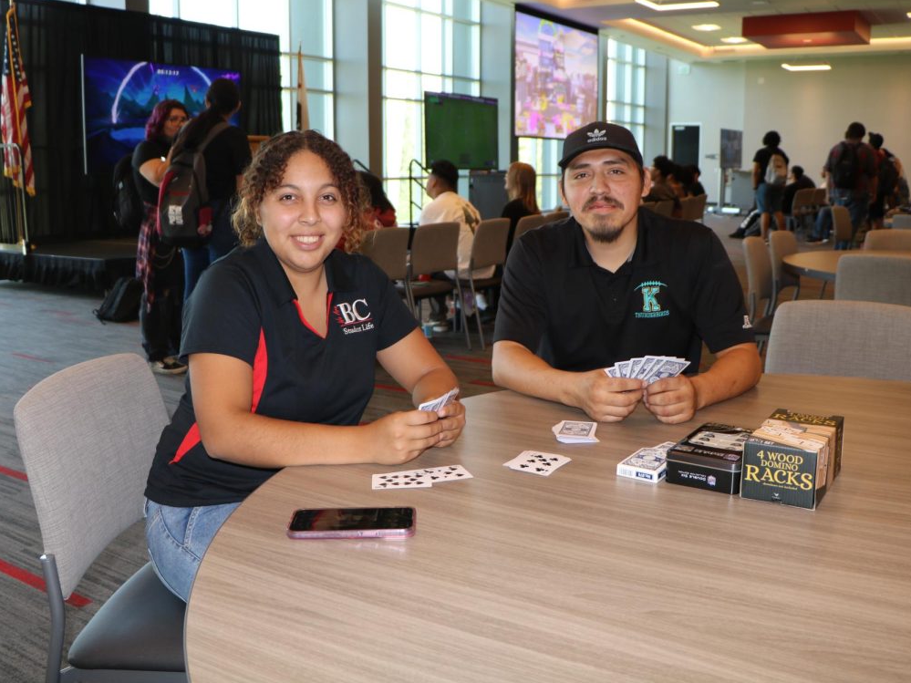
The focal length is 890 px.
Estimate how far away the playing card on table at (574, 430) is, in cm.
168.1
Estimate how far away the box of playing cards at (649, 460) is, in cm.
147.7
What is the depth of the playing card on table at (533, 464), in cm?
153.2
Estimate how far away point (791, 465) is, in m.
1.361
